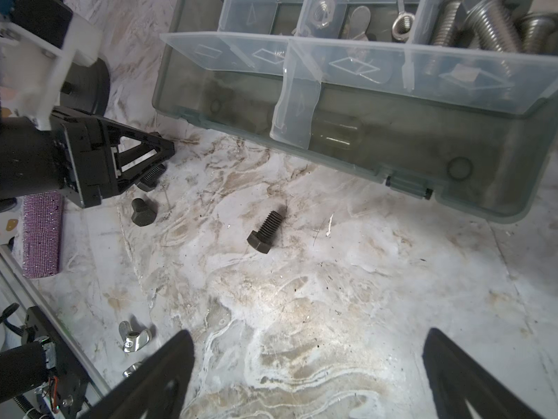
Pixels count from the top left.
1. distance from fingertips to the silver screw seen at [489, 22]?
18.0 cm
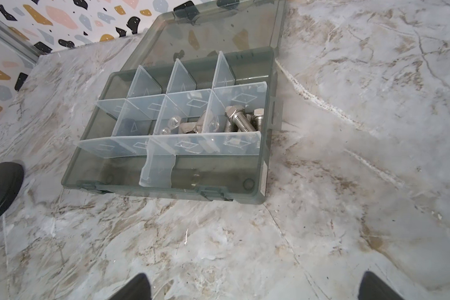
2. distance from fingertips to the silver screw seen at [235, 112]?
21.2 cm
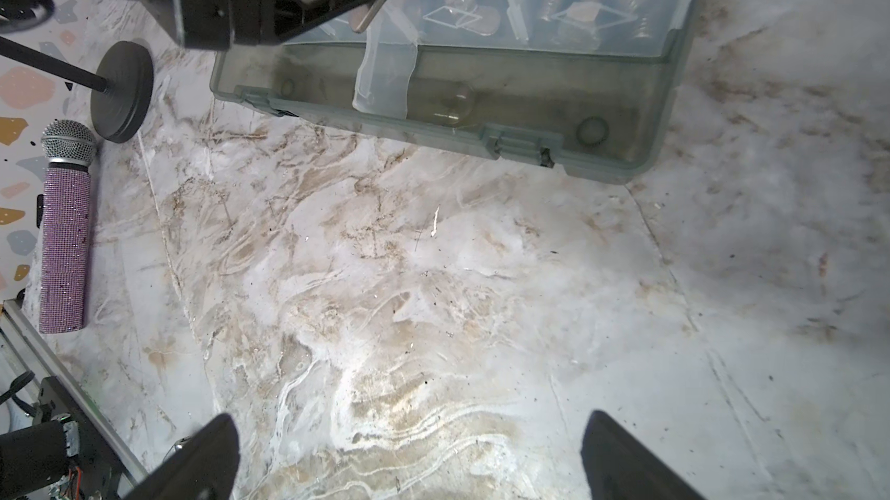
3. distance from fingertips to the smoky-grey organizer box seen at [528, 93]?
18.2 cm
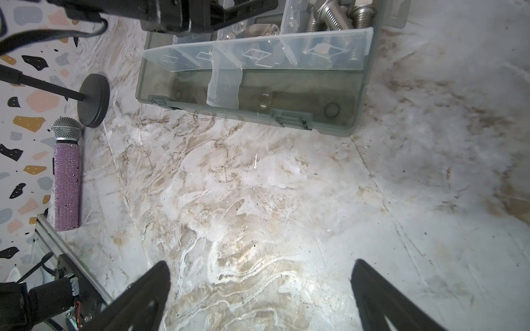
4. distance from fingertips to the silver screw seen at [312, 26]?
21.1 cm
